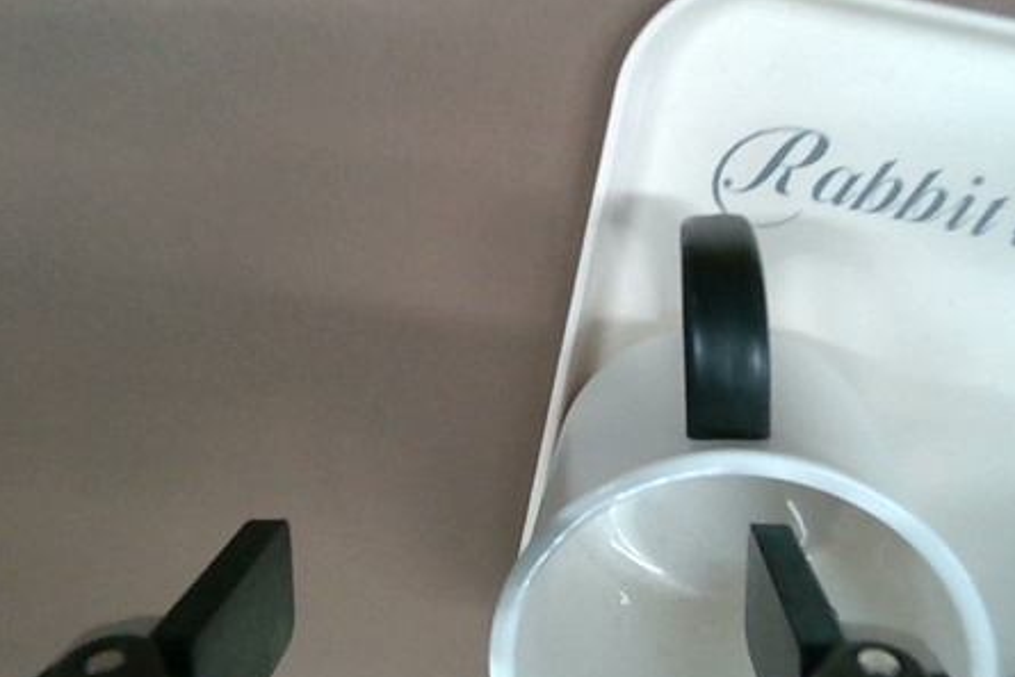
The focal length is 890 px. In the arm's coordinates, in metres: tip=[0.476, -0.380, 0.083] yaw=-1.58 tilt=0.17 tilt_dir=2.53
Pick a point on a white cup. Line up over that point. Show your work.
White cup: pixel (623, 454)
Where the gripper would land: (518, 578)
Gap right in the picture ≈ 0.020 m
Gap up in the picture ≈ 0.020 m
Picture right, in the arm's axes = (cos(yaw), sin(yaw)) = (cos(-1.58), sin(-1.58)) = (-0.009, -1.000)
Picture up, in the arm's axes = (-sin(yaw), cos(yaw)) = (1.000, -0.009)
Move = gap right · picture right + gap up · picture up = 0.020 · (-0.009, -1.000) + 0.020 · (1.000, -0.009) = (0.020, -0.020) m
New position = tip + move = (0.476, -0.380) + (0.020, -0.020) = (0.496, -0.400) m
Length of the move = √(0.020² + (-0.020)²) = 0.028 m
Lined up before moving (within 0.02 m)? 0.028 ≥ 0.02, so no
